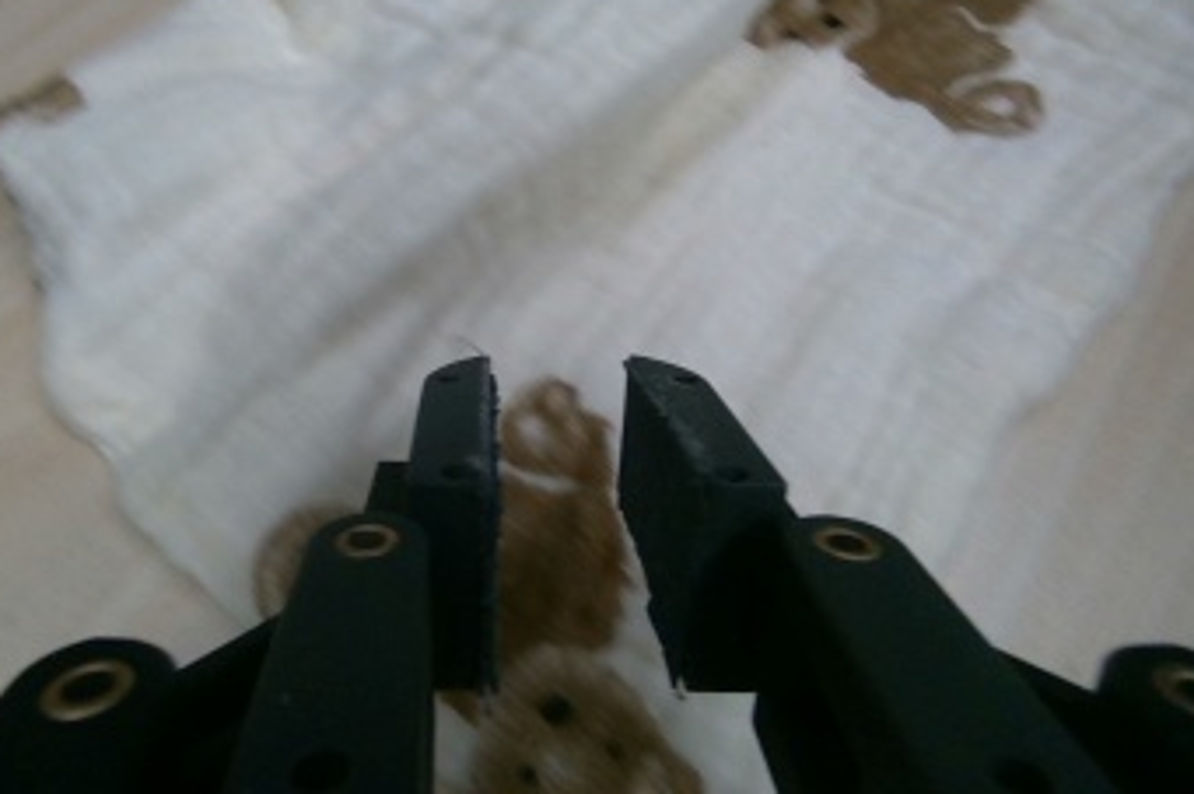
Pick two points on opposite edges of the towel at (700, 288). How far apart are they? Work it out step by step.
True size ≈ 22.9 cm
Endpoints: (43, 288), (1129, 288)
Apparent size = 1129 − 43 = 1086 px
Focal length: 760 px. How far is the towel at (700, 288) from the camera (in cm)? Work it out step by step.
Depth = focal length × true size ÷ apparent size = 760 × 22.9 ÷ 1086 = 16.0 cm
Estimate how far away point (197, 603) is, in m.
0.130
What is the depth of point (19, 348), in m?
0.151
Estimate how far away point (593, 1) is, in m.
0.198
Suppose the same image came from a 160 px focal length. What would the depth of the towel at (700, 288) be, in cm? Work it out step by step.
Depth = focal length × true size ÷ apparent size = 160 × 22.9 ÷ 1086 = 3.4 cm
